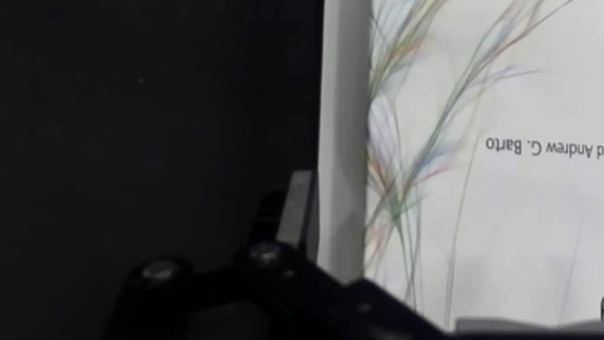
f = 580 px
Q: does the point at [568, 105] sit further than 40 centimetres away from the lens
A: no
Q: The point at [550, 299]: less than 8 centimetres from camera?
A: no
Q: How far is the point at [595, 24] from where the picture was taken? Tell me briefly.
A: That's 19.0 centimetres.
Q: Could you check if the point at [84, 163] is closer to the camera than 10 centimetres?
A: no
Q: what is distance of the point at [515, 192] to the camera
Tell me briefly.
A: Roughly 17.8 centimetres.
